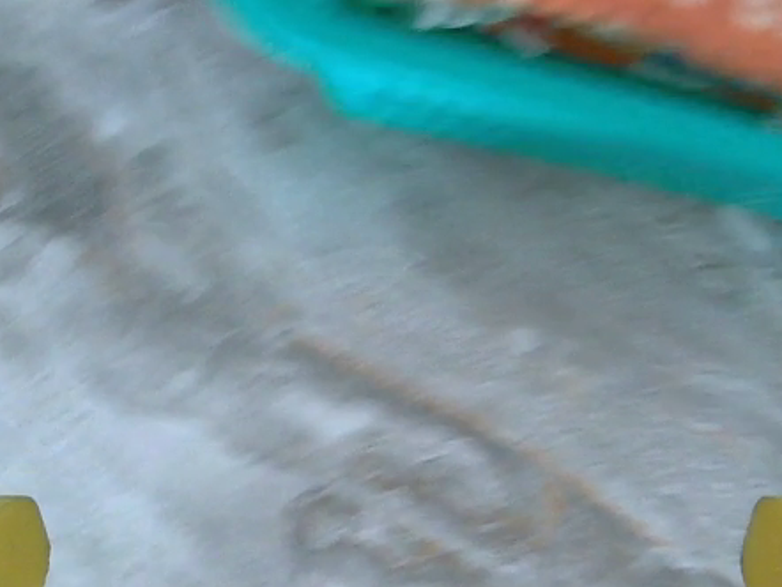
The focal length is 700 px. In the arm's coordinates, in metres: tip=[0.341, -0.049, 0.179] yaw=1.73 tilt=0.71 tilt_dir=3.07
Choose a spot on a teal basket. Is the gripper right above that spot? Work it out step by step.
Teal basket: pixel (455, 85)
Going straight down, the gripper lands at: (308, 481)
Error right in the picture ≈ 0.027 m
Error up in the picture ≈ 0.100 m
Picture right, in the arm's axes = (cos(yaw), sin(yaw)) = (cos(1.73), sin(1.73)) = (-0.159, 0.987)
Picture up, in the arm's axes = (-sin(yaw), cos(yaw)) = (-0.987, -0.159)
Move = error right × picture right + error up × picture up = 0.027 × (-0.159, 0.987) + 0.100 × (-0.987, -0.159) = (-0.103, 0.011) m
New position = tip + move = (0.341, -0.049) + (-0.103, 0.011) = (0.238, -0.038) m
Length of the move = √((-0.103)² + 0.011²) = 0.104 m
Lined up (within 0.02 m)? 0.104 ≥ 0.02, so no
